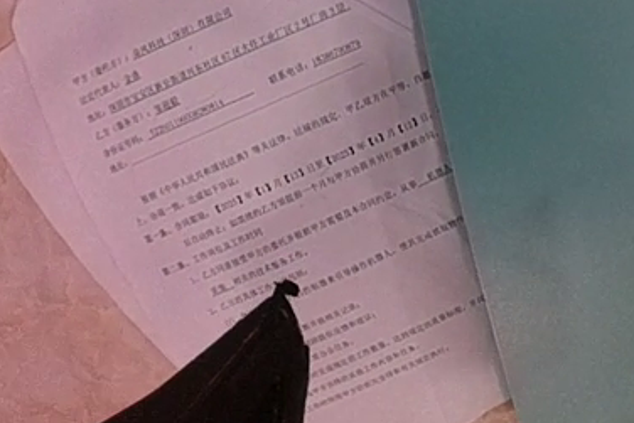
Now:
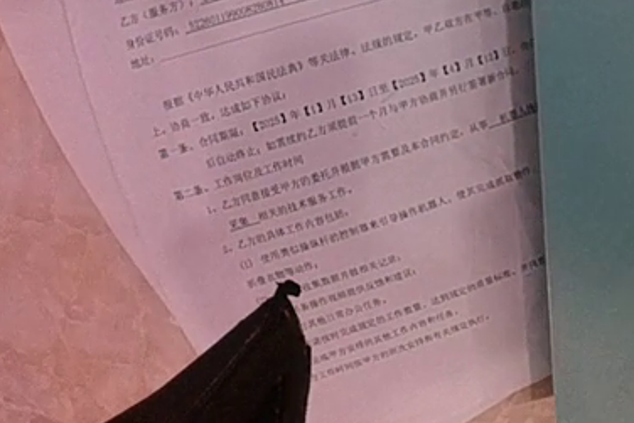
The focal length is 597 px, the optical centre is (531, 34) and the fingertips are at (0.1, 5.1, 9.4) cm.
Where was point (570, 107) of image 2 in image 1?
[488, 160]
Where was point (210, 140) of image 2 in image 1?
[183, 224]
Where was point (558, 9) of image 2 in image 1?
[462, 75]
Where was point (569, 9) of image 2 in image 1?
[472, 74]
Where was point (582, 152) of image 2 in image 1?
[507, 198]
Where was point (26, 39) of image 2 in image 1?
[24, 159]
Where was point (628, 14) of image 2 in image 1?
[533, 68]
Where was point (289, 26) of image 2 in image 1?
[231, 122]
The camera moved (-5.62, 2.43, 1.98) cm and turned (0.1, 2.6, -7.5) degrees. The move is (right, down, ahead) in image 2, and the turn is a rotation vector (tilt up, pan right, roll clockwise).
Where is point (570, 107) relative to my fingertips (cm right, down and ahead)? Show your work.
Match in image 1: (488, 160)
Lens distortion: small
With the camera's turn undone = (488, 160) rotated by (-0.1, -2.6, 7.5) degrees = (444, 153)
Disparity in x = 444 - 570 = -126 px
Pixels from centre = 444 - 531 = -87 px
Depth = (focal length × move right - pixels from centre × move ahead) / disparity = (597 × (-5.62) - (-87) × 1.98) / (-126) = (-3355.14 - (-172.26)) / (-126) = -3182.88 / (-126) = 25.3 cm
Right of the camera = (x - centre x) × depth / focal length = (570 - 531) × 25.3 / 597 = 1.7 cm
Down from the camera = (y - centre y) × depth / focal length = (107 - 34) × 25.3 / 597 = 3.1 cm
Offset = (right, down, depth) - fingertips = (1.7, 3.1, 25.3) - (0.1, 5.1, 9.4) = (1.6, -2.0, 15.9) cm
Is that point where the fingertips would close? no
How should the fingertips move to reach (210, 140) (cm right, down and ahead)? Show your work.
Match in image 1: (183, 224)
Lens distortion: too large to triangulate
Depth ≈ 20.3 cm
Right of the camera ≈ -12.3 cm
Down from the camera ≈ 4.0 cm
Offset = (right, down, depth) - fingertips = (-12.3, 4.0, 20.3) - (0.1, 5.1, 9.4) = (-12.4, -1.1, 10.9) cm
Is that point where the fingertips would close? no
